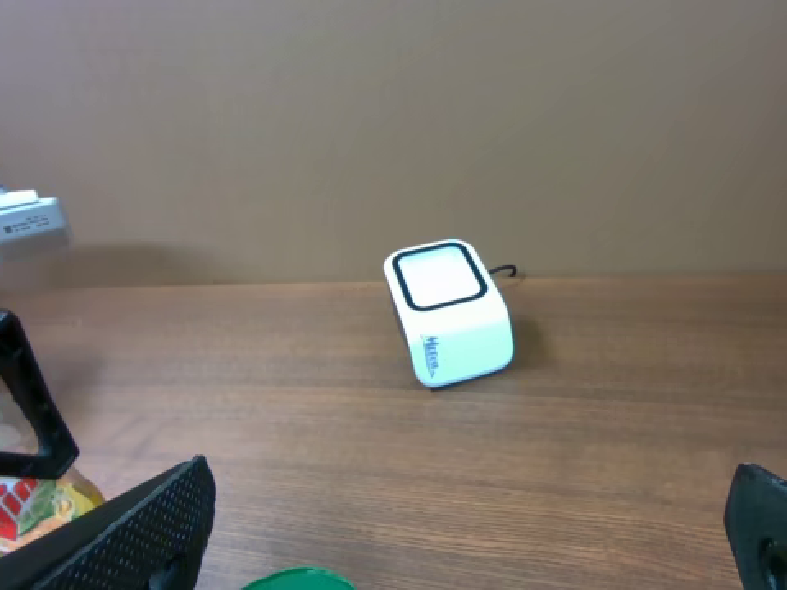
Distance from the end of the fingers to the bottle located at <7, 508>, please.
I'd put it at 27.2 centimeters.
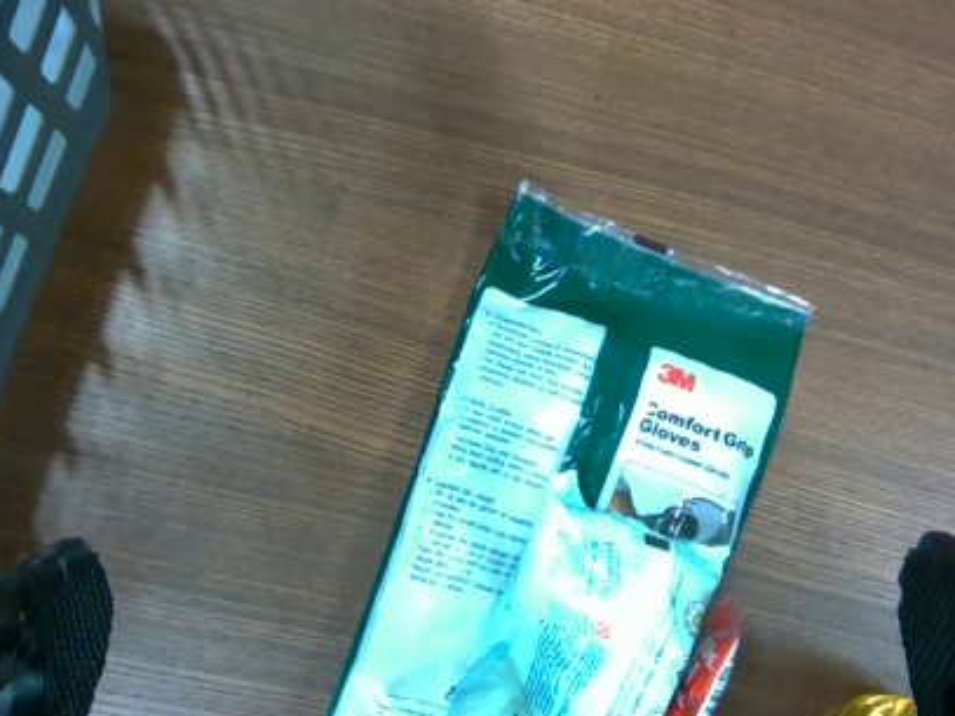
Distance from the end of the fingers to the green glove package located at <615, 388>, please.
I'd put it at 21.0 centimeters.
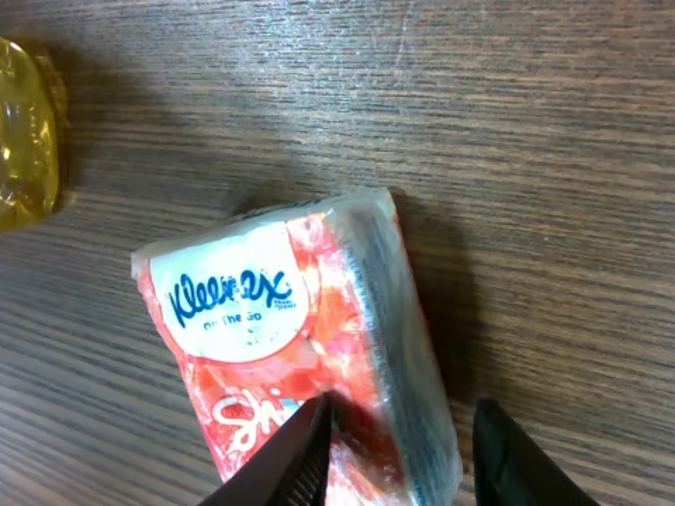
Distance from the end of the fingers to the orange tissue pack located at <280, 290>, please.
I'd put it at 3.7 centimeters.
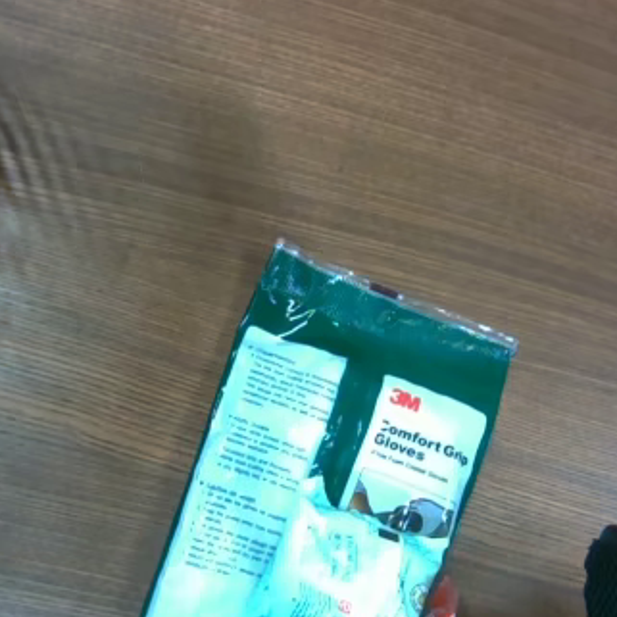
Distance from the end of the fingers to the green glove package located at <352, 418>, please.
I'd put it at 20.9 centimeters.
